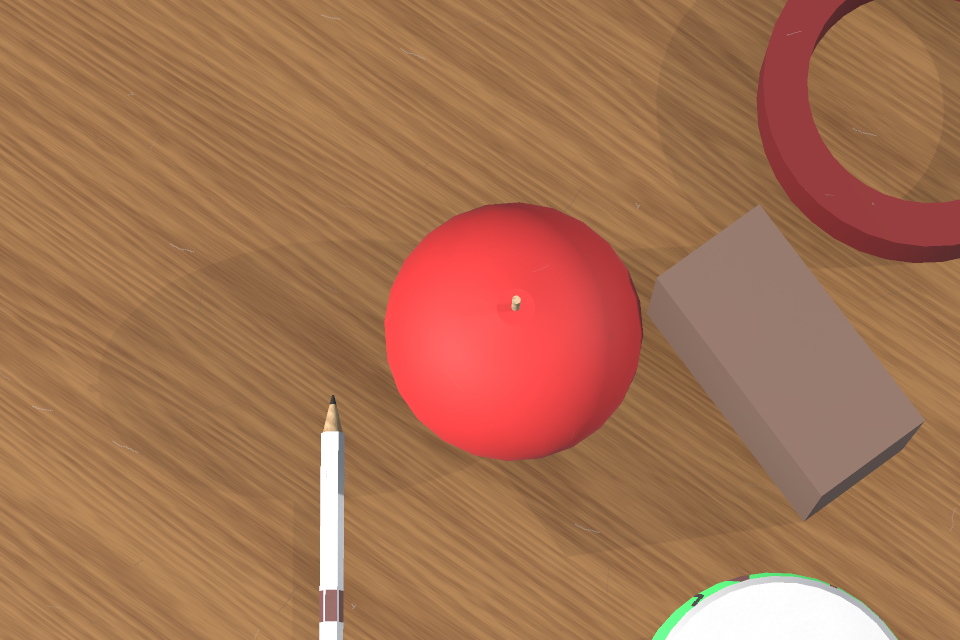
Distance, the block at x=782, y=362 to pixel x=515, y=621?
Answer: ~4.7 inches
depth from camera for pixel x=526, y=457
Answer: ~41.2 inches
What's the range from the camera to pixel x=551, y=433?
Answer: ~40.6 inches
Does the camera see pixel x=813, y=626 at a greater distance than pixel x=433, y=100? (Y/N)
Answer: N
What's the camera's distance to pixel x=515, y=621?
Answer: ~42.2 inches
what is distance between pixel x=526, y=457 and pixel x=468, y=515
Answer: ~1.6 inches
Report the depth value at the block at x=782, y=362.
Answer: ~40.7 inches
